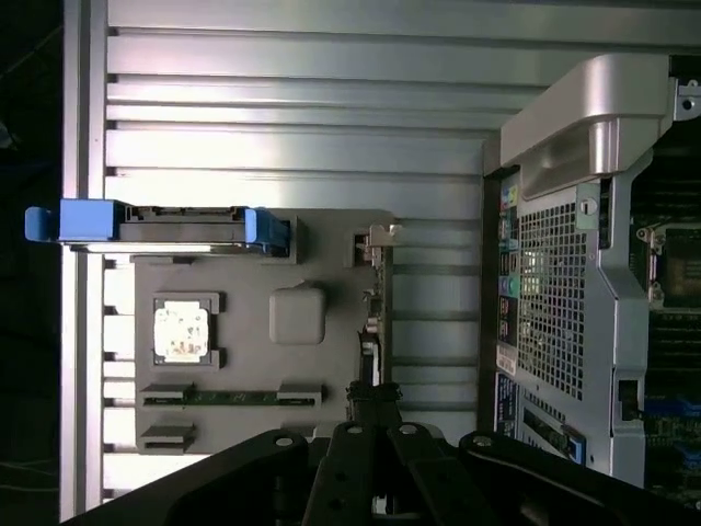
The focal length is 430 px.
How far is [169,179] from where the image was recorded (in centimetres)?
37.0

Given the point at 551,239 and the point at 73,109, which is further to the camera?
the point at 73,109

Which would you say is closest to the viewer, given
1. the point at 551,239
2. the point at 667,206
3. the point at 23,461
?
the point at 551,239

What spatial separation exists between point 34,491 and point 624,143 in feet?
5.325

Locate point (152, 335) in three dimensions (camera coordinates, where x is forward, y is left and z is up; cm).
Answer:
(35.8, 16.4, -5.6)

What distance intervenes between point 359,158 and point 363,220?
0.055 meters

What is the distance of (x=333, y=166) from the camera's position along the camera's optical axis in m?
0.371

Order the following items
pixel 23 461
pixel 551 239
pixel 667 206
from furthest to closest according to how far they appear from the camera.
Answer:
1. pixel 23 461
2. pixel 667 206
3. pixel 551 239

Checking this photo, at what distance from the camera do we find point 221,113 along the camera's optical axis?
0.370 metres

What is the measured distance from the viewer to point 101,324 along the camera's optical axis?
37.0cm

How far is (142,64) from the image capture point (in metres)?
0.370

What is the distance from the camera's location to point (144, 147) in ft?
1.213

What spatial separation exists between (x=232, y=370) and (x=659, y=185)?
39.1 cm

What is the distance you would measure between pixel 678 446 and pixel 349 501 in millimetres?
412

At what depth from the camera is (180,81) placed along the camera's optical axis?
370 mm

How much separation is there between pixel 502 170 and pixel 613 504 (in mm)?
286

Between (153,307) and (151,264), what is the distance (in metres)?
0.037

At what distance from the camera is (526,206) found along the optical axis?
310 mm

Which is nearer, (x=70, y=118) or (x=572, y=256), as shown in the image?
(x=572, y=256)

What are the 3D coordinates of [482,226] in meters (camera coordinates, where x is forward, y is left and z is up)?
(0.361, -0.111, 0.035)

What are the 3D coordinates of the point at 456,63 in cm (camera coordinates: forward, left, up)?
(37.0, -9.2, 17.7)

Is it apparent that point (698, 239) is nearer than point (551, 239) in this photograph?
No

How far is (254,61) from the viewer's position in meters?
0.369
